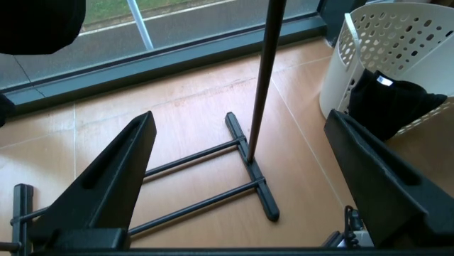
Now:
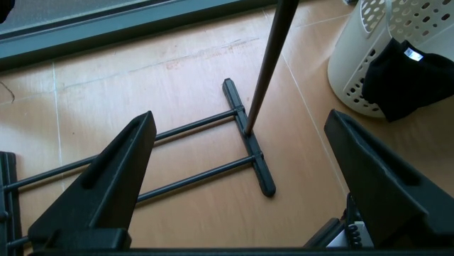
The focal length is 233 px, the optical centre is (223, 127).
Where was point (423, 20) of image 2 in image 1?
[396, 57]
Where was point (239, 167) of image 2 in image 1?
[243, 193]
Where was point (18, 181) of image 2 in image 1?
[33, 212]
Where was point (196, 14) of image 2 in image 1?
[200, 59]
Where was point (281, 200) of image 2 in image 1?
[285, 224]
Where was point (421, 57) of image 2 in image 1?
[391, 82]
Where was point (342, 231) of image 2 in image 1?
[342, 241]
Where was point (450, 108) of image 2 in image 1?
[436, 131]
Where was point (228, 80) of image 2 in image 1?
[230, 113]
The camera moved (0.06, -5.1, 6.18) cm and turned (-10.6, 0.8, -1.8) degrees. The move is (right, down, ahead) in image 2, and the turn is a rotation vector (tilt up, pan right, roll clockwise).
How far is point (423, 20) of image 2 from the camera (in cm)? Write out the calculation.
Match in image 1: (396, 57)
Lens distortion: small
Corrected for the turn = (396, 57) rotated by (10.6, -0.8, 1.8) degrees = (407, 14)
Parallax in x = 407 - 423 = -16 px
Pixels from centre = 407 - 223 = 184 px
Depth = (focal length × move right - pixels from centre × move ahead) / parallax = (233 × 0.06 - 184 × 6.18) / (-16) = (13.98 - 1137.12) / (-16) = -1123.14 / (-16) = 70.2 cm
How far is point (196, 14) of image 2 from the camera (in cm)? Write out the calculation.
Match in image 1: (200, 59)
Lens distortion: small
Corrected for the turn = (200, 59) rotated by (10.6, -0.8, 1.8) degrees = (198, 8)
Parallax in y = 8 - 14 = -6 px, too small to triangulate
Depth by eye ≈ 84.0 cm
